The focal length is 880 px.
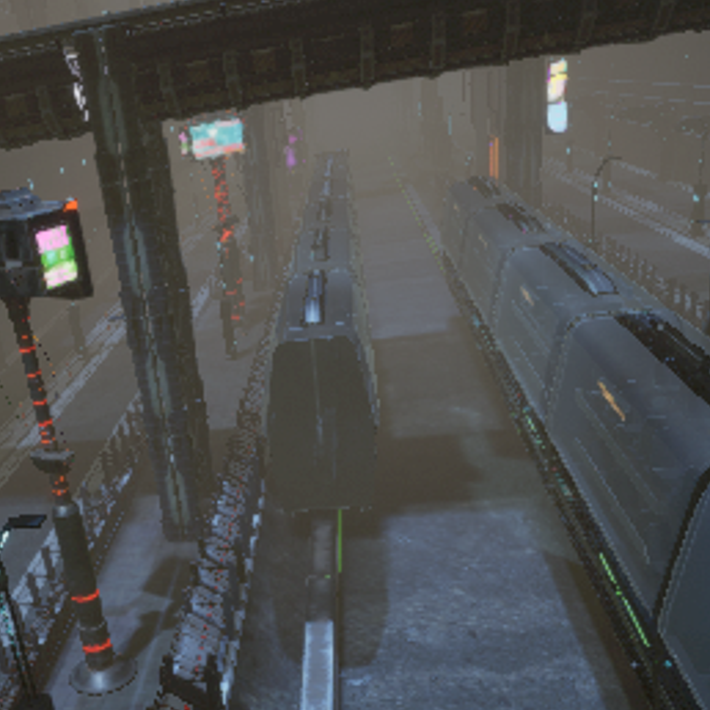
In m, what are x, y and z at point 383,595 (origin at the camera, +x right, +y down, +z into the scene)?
(0.68, 5.93, 21.44)

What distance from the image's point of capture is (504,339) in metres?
30.0

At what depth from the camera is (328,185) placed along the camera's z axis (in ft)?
160

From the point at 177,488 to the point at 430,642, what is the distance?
8.49 metres

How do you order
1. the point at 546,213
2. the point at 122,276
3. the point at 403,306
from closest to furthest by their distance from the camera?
the point at 122,276 → the point at 403,306 → the point at 546,213

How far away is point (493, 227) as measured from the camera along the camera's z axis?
3734 cm

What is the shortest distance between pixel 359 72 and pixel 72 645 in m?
13.3

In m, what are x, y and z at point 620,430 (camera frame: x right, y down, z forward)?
(4.89, 1.62, 18.24)

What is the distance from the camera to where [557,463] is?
70.2 feet

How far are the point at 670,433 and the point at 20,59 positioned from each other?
566 inches

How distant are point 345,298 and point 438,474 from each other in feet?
20.6

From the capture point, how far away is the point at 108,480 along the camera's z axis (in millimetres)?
25985

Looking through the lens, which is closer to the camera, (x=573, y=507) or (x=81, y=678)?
(x=81, y=678)

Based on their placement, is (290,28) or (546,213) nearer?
(290,28)

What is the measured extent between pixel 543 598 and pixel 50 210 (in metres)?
14.1

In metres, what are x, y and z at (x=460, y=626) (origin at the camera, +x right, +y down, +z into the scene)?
(2.35, 6.20, 20.05)

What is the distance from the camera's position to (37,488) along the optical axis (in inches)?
1050

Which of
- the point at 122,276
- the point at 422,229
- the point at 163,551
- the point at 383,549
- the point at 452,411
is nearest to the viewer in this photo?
the point at 122,276

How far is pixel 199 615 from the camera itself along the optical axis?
698 inches

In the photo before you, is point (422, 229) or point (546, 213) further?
point (422, 229)

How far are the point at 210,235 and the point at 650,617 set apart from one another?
206 feet

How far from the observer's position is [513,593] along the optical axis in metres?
21.3

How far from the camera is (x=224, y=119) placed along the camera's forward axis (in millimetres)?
39996
